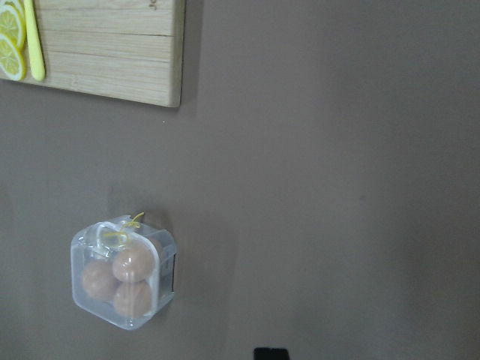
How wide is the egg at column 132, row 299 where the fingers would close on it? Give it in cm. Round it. 4
